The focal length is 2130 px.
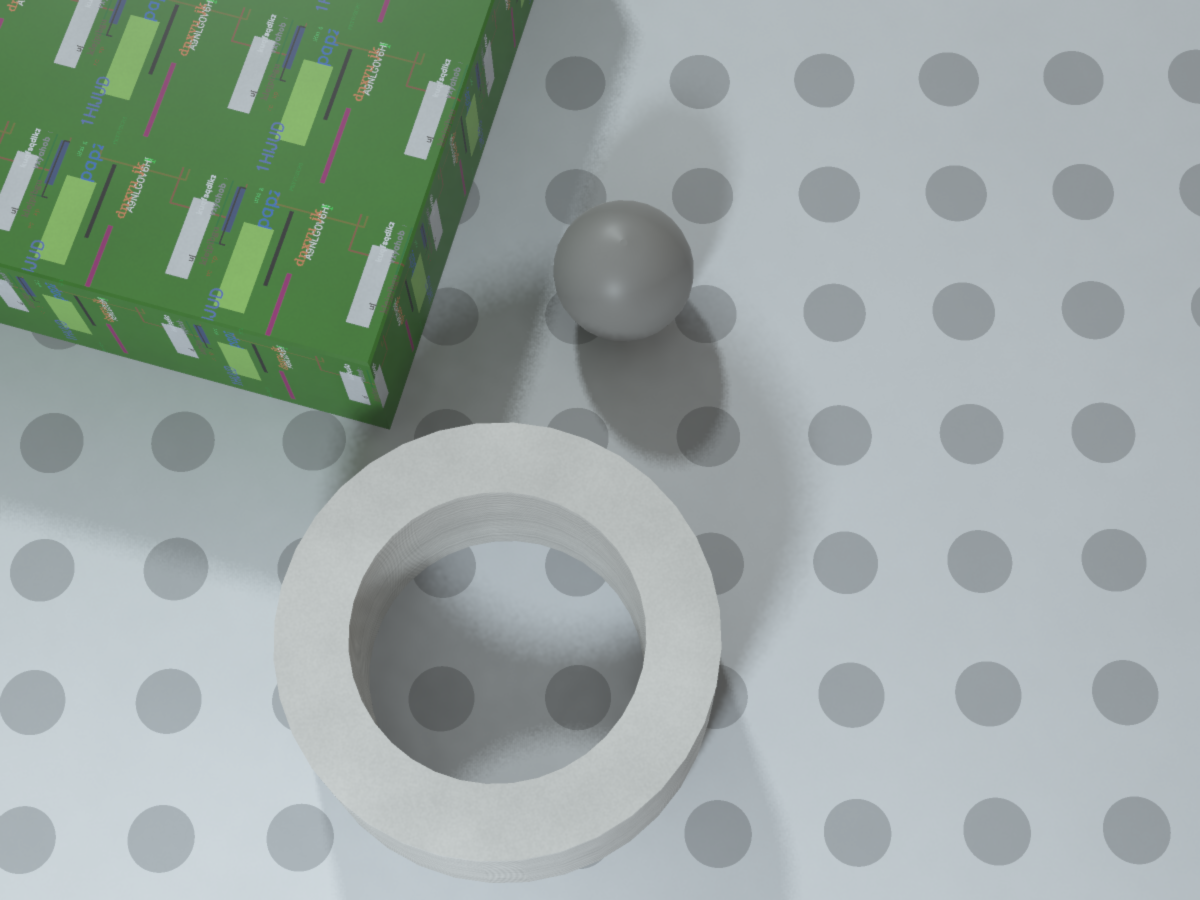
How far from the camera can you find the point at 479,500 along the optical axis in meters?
0.56

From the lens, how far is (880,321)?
619mm

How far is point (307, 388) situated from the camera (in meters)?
0.59

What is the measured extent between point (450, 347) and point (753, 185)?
0.10 meters

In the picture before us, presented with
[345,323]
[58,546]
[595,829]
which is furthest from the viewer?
[58,546]

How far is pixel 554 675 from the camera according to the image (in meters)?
0.59

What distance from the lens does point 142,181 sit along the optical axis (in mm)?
575

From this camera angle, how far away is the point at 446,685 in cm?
58.7

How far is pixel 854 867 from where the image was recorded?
0.57m

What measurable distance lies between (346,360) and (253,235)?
44 mm

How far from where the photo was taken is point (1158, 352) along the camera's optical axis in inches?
24.21

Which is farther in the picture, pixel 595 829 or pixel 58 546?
pixel 58 546

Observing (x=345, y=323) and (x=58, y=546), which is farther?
(x=58, y=546)

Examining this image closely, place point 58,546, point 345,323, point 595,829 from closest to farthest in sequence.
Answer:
point 595,829, point 345,323, point 58,546

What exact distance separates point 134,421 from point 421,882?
156mm

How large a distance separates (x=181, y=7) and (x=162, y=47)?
1.3 centimetres

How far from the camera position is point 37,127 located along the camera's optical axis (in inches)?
22.84

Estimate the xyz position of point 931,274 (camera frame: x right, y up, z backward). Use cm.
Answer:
(9.7, 5.1, -62.3)

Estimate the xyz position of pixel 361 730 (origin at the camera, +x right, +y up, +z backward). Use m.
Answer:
(-0.060, -0.070, -0.535)

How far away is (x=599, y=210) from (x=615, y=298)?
0.03 m

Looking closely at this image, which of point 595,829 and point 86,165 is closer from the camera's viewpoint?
point 595,829

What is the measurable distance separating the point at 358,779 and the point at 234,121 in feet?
0.60

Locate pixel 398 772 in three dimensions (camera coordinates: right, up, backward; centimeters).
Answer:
(-5.0, -8.1, -53.1)
